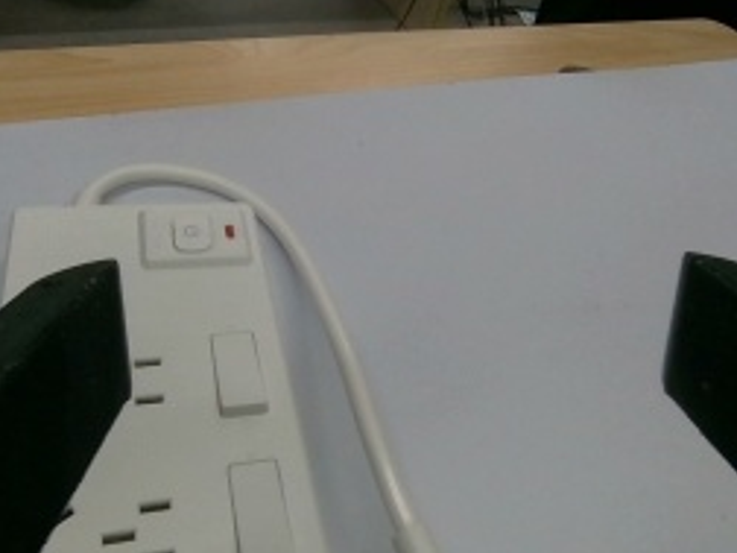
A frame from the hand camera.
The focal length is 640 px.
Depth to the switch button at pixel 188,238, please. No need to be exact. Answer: Its depth is about 0.22 m.
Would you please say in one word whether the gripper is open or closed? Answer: Open
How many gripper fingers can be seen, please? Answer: There are two gripper fingers in view.
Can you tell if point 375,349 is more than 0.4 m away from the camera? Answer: nope
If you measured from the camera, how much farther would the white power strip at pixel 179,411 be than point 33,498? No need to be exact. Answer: 0.11 m farther.
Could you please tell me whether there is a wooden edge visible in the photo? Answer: Yes, there is a light wooden edge near the top of the photo.
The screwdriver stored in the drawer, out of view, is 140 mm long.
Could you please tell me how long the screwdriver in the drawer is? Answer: The screwdriver in the drawer is 140 mm long.
